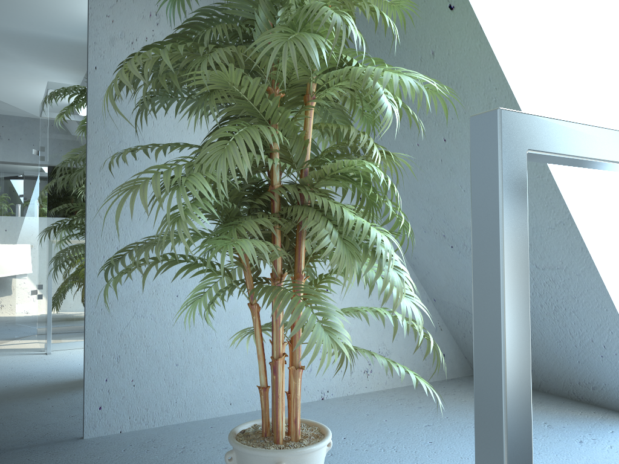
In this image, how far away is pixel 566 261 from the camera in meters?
2.20

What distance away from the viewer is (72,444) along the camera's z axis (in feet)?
6.99

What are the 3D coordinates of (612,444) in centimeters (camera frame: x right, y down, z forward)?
(118, 83, 210)

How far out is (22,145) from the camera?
2128 mm

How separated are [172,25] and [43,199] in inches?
37.8

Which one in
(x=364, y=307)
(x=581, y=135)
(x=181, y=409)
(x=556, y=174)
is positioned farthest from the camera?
(x=181, y=409)

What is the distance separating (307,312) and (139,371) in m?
1.36

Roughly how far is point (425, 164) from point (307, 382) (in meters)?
1.23

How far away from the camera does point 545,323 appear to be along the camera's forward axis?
8.30ft

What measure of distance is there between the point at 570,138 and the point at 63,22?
2.32m

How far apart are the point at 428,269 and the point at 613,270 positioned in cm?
99

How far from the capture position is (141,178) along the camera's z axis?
1.18 m

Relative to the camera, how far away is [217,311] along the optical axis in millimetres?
2492

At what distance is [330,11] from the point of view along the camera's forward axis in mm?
1071

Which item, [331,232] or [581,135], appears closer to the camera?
[581,135]

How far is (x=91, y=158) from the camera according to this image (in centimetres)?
224

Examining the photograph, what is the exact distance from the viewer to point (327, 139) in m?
1.75

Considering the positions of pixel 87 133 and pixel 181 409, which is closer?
pixel 87 133

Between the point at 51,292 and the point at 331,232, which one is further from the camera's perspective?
the point at 51,292

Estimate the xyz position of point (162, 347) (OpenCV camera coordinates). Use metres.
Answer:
(-0.65, 0.51, 2.36)

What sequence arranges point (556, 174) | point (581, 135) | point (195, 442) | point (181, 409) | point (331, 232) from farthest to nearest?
point (181, 409), point (195, 442), point (556, 174), point (331, 232), point (581, 135)

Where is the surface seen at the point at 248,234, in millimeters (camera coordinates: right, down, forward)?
(-173, 8, 1522)

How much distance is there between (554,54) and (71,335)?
2.19 m
